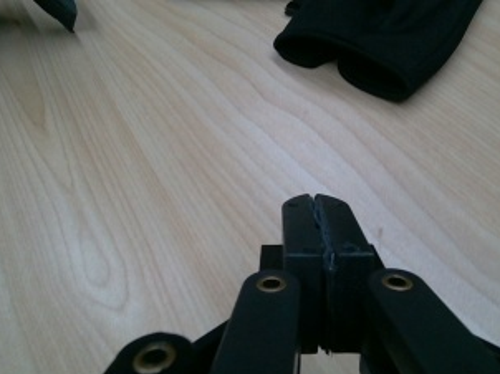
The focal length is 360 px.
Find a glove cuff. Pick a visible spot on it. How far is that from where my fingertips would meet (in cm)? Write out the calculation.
Where the fingertips would meet: pixel (310, 219), depth ≈ 11.2 cm
Glove cuff: pixel (383, 38), depth ≈ 20.1 cm
Ahead = object depth - fingertip depth = 20.1 - 11.2 = 8.9 cm
Right of the fingertips ≈ 4.8 cm
Down from the fingertips ≈ -9.6 cm
Distance = sqrt(ahead^2 + right^2 + down^2) = sqrt(8.9^2 + 4.8^2 + (-9.6)^2) = 13.9 cm
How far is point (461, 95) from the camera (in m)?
0.193
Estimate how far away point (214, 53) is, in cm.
21.8
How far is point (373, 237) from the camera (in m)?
0.154
